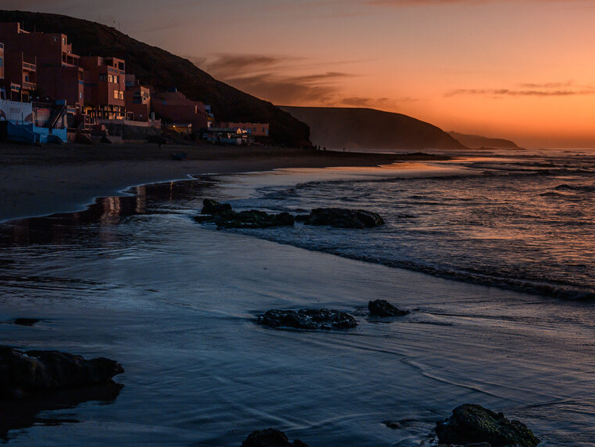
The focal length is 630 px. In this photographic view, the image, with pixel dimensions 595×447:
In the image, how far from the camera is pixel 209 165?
170 feet

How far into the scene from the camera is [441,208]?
79.6 ft

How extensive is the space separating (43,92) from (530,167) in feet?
194

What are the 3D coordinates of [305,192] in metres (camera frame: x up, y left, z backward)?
(1.53, -0.36, -31.14)

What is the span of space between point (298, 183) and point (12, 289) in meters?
29.9

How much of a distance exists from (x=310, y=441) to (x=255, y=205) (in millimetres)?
19446

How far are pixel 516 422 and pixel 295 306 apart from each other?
13.8ft

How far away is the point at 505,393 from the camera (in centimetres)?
544

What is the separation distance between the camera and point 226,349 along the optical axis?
20.2 ft

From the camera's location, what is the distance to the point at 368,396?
5.16 metres

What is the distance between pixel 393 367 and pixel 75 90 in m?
75.2

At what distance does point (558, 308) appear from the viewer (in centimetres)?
908

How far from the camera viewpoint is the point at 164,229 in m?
15.4

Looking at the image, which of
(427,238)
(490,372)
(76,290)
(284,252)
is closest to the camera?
(490,372)

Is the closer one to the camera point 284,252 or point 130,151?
point 284,252

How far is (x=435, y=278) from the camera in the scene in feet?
36.1

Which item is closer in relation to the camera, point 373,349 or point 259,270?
point 373,349

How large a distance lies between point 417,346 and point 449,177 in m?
45.3

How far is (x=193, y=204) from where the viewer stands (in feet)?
74.6

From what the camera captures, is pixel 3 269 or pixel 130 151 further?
pixel 130 151

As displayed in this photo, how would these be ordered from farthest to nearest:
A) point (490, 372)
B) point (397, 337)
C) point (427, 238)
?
point (427, 238)
point (397, 337)
point (490, 372)

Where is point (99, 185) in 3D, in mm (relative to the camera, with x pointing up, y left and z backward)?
(1763, 9157, -28371)

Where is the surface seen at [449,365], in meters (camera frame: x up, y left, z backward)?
(-1.34, -1.43, -6.09)
